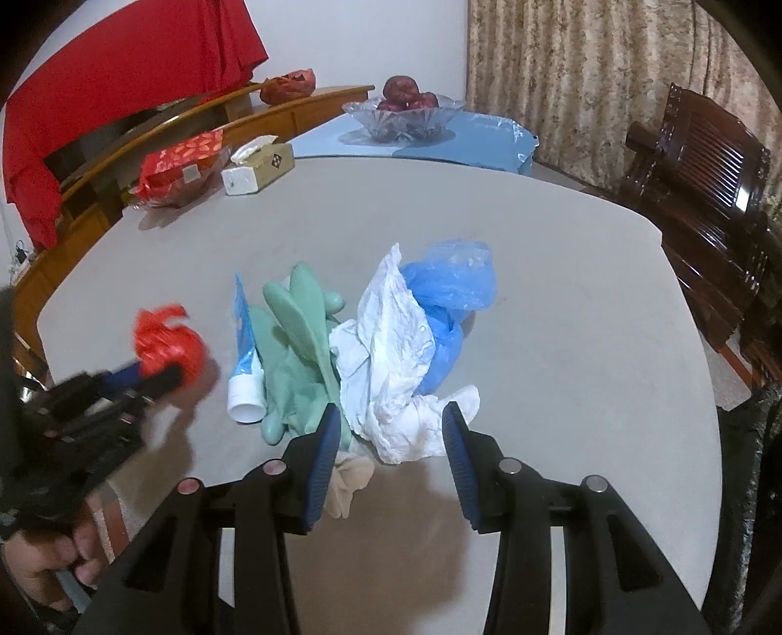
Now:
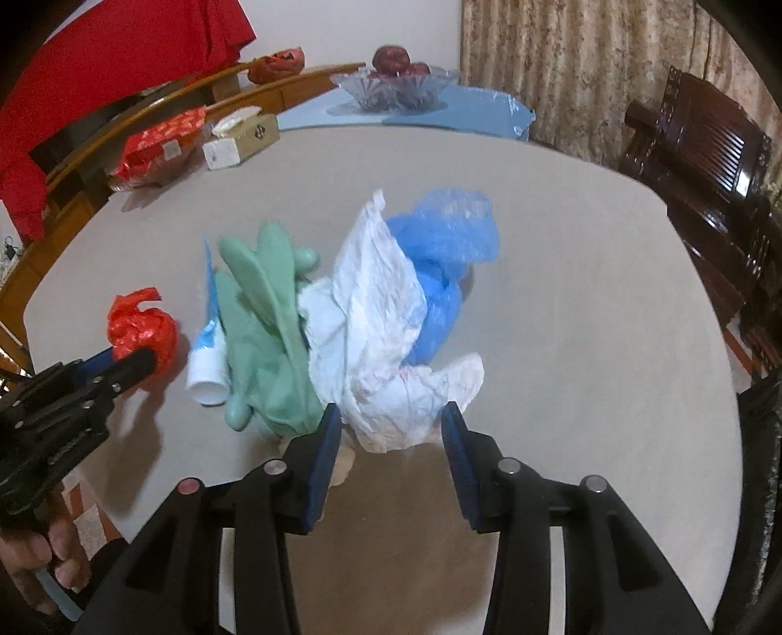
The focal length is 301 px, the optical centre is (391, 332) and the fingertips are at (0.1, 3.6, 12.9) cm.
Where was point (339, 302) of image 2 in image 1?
[363, 341]
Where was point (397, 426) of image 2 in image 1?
[409, 442]
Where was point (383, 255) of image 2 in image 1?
[401, 304]
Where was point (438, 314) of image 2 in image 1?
[443, 352]
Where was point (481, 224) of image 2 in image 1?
[482, 271]
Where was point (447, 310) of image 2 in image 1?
[451, 348]
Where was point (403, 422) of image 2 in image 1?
[414, 439]
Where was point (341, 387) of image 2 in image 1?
[365, 410]
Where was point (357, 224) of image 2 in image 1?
[377, 274]
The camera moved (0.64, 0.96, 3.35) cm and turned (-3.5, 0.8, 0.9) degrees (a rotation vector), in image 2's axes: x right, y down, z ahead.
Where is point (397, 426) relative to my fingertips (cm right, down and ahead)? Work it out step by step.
Same point in image 1: (409, 442)
Lens distortion: too large to triangulate
Depth by eye ≈ 12.3 cm
Right of the camera ≈ 0.2 cm
Down from the camera ≈ 4.0 cm
Offset = (right, down, depth) − fingertips = (0.2, 4.0, 12.3) − (0.1, 3.6, 12.9) = (0.1, 0.4, -0.6) cm
If I closed now, would that point be between the fingertips? yes
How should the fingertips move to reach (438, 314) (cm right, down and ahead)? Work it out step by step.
Same point in image 1: (443, 352)
Lens distortion: small
Without the rotation = (443, 352) rotated by (3.5, -0.8, -0.9) degrees = (439, 333)
Disparity in y = 333 − 314 = 19 px
Pixels from centre = 333 − 332 = 1 px
Depth = (focal length × move down − pixels from centre × move ahead) ÷ disparity = (301 × 0.96 − 1 × 3.35) ÷ 19 = (288.96 − 3.35) ÷ 19 = 285.61 ÷ 19 = 15.0 cm
Right of the camera = (x − centre x) × depth ÷ focal length = (438 − 391) × 15.0 ÷ 301 = 2.3 cm
Down from the camera = (y − centre y) × depth ÷ focal length = (314 − 332) × 15.0 ÷ 301 = -0.9 cm
Offset = (right, down, depth) − fingertips = (2.3, -0.9, 15.0) − (0.1, 3.6, 12.9) = (2.2, -4.5, 2.1) cm
If I closed now, would that point be between the fingertips? no
